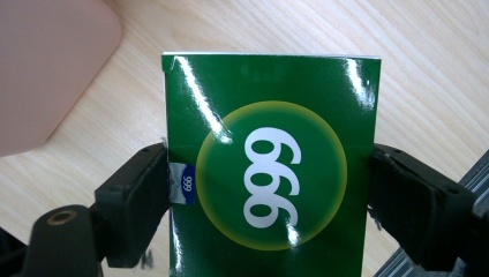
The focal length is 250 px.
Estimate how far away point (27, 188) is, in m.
0.23
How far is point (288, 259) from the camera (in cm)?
9.2
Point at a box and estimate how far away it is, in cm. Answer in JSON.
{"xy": [270, 113], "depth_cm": 8.5}
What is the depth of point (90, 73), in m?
0.21
